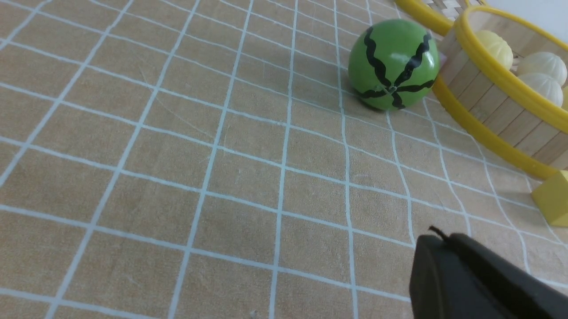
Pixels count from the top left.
(1) Which of the basket located at (488, 106) and pixel (319, 278) is the camera farther from? Use a full sentence.
Solution: Of the basket located at (488, 106) and pixel (319, 278), the more remote from the camera is the basket located at (488, 106).
(2) which one is more distant pixel (386, 147) or pixel (257, 144)
Use a full sentence.
Solution: Checking pixel (386, 147) against pixel (257, 144), the farther from the camera turns out to be pixel (386, 147).
(3) Let me know the depth of pixel (399, 21). Tell me briefly.
Solution: Pixel (399, 21) has a depth from the camera of 32.6 cm.
(4) How far from pixel (319, 278) is the basket located at (488, 106)? Use a full sentence.
Solution: The estimated distance from pixel (319, 278) to the basket located at (488, 106) is 26.3 cm.
(5) Determine whether pixel (483, 36) is positioned at a distance of less than 90 cm from the camera.
Solution: Yep.
(6) Is it pixel (150, 200) or pixel (380, 142) that's closer to the camera? Use a full sentence.
Solution: Comparing pixel (150, 200) and pixel (380, 142), the smaller distance from the camera belongs to pixel (150, 200).
(7) What is the true 3D distance from pixel (483, 36) to pixel (399, 21)? Use a full sentence.
Solution: Measured in 3D, the distance from pixel (483, 36) to pixel (399, 21) is 15.2 cm.
